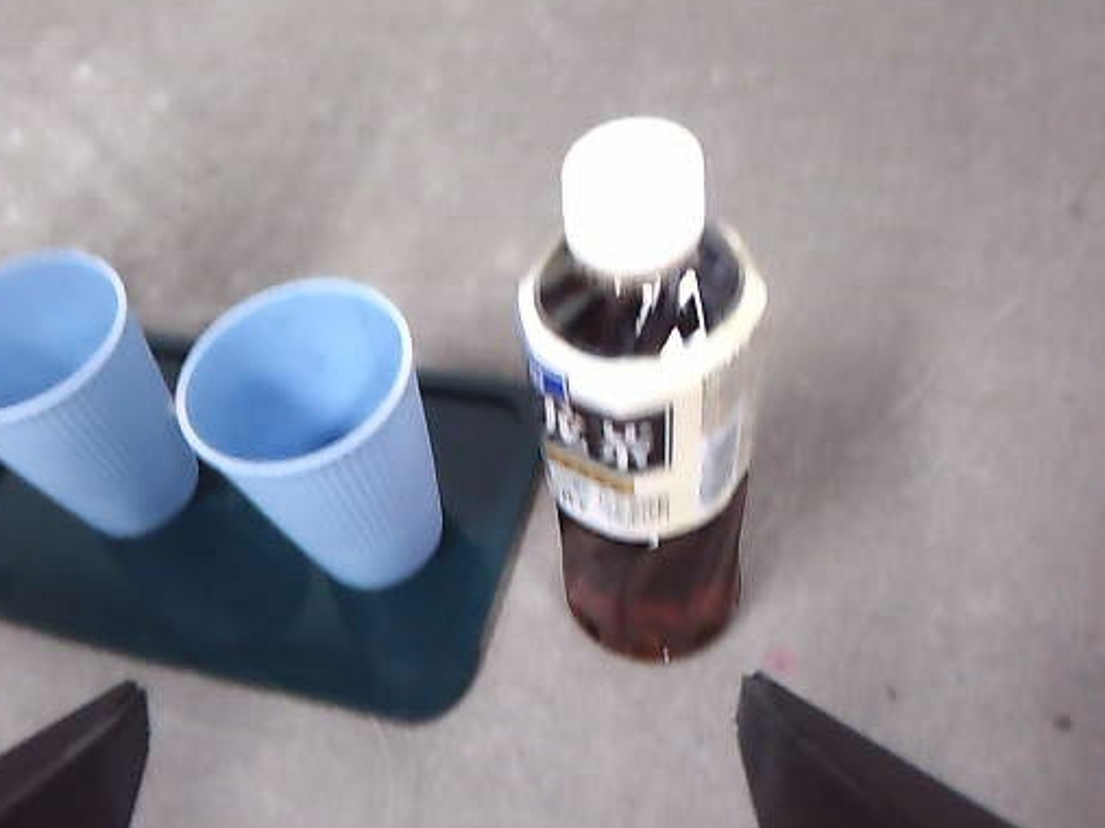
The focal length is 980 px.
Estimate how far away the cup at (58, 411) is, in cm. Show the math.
Actual span ≈ 7.9 cm
Edges: (15, 472), (130, 313)
Apparent span = √((130 − 15)² + (472 − 313)²) = 196 px
Distance from the camera = focal length × actual span ÷ apparent span = 980 × 7.9 ÷ 196 = 39.5 cm
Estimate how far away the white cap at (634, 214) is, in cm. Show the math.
Actual span ≈ 3.5 cm
Edges: (634, 118), (634, 273)
Apparent span = 273 − 118 = 155 px
Distance from the camera = focal length × actual span ÷ apparent span = 980 × 3.5 ÷ 155 = 22.1 cm
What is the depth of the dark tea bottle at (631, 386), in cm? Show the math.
Actual span ≈ 5.6 cm
Edges: (531, 378), (753, 397)
Apparent span = √((753 − 531)² + (397 − 378)²) = 223 px
Distance from the camera = focal length × actual span ÷ apparent span = 980 × 5.6 ÷ 223 = 24.6 cm
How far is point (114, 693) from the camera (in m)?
0.116
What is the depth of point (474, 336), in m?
0.469
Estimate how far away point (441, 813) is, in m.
0.350
